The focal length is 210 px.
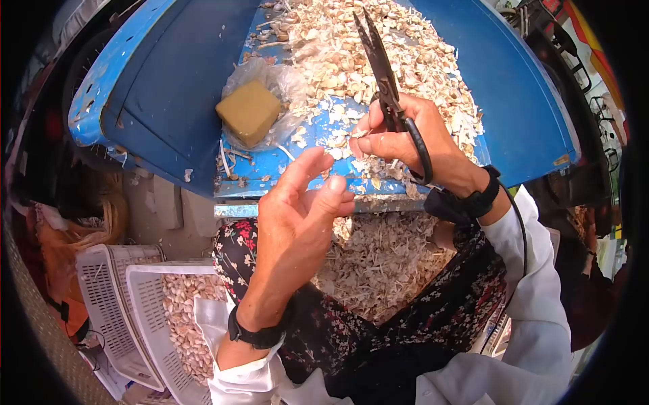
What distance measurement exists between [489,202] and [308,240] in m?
0.201

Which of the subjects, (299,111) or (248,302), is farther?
(299,111)

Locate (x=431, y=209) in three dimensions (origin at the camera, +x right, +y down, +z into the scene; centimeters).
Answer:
(14.2, 2.1, 23.4)

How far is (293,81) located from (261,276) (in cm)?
32.1

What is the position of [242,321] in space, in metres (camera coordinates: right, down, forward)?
(-0.071, 0.121, 0.158)

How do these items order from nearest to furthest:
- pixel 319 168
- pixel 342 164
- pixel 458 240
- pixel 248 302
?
pixel 248 302 → pixel 319 168 → pixel 342 164 → pixel 458 240

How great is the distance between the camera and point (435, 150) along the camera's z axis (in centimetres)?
16.6

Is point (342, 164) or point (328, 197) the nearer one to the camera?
point (328, 197)

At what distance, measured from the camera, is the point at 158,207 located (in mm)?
605

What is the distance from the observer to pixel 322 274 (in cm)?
57.9

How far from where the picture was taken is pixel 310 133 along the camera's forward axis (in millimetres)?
346

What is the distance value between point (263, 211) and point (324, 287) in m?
0.506

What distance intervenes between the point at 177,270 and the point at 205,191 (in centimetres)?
25.7

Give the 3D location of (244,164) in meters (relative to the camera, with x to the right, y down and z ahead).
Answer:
(-0.123, -0.047, 0.324)

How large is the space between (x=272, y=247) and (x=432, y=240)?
631mm

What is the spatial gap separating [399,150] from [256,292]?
178mm

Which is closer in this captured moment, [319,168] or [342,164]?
[319,168]

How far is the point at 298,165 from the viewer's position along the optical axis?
0.185 metres

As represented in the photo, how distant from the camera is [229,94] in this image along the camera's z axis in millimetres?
309

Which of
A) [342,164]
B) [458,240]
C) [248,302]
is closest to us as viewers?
[248,302]

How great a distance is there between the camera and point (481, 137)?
0.386 metres

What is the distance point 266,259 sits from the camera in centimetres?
16.1

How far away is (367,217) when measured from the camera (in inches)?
21.48
